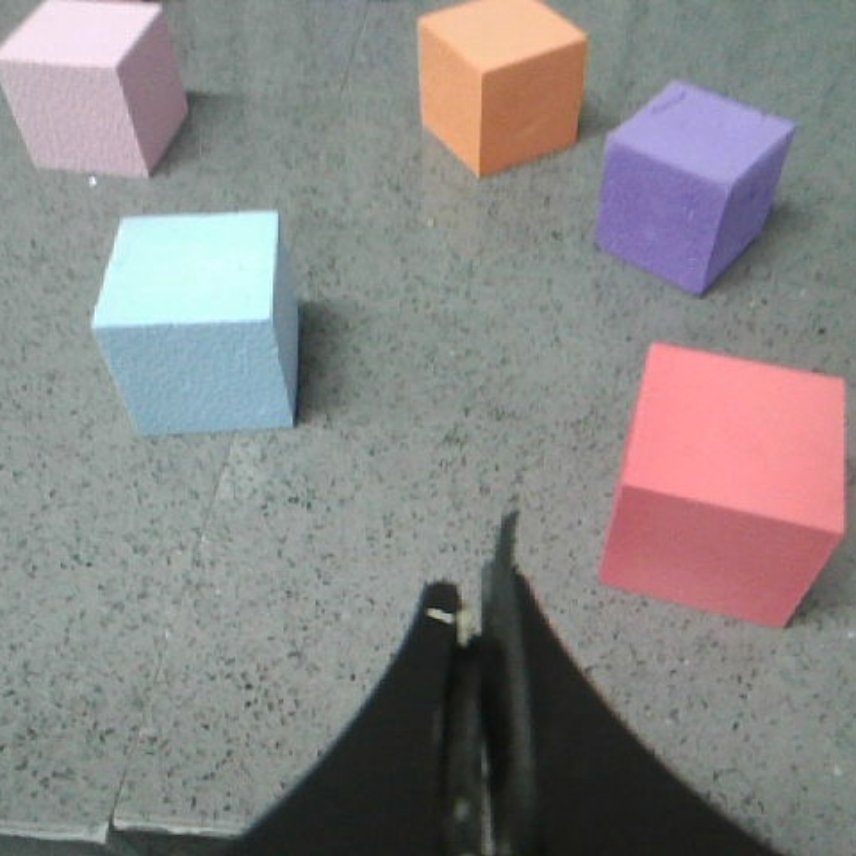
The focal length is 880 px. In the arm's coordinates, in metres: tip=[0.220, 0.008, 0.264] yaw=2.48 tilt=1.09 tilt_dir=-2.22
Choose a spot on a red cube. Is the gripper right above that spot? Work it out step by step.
Red cube: at (730, 518)
Spot straight below the gripper: below the image
Offset right in the image ≈ 0.070 m
Offset up in the image ≈ 0.089 m
Image right, in the arm's axes = (cos(yaw), sin(yaw)) = (cos(2.48), sin(2.48)) = (-0.789, 0.614)
Image up, in the arm's axes = (-sin(yaw), cos(yaw)) = (-0.614, -0.789)
Move = offset right × image right + offset up × image up = 0.070 × (-0.789, 0.614) + 0.089 × (-0.614, -0.789) = (-0.110, -0.027) m
Goal = tip + move = (0.220, 0.008) + (-0.110, -0.027) = (0.110, -0.019) m
Distance to move = √((-0.110)² + (-0.027)²) = 0.113 m
Lined up (within 0.02 m)? 0.113 ≥ 0.02, so no
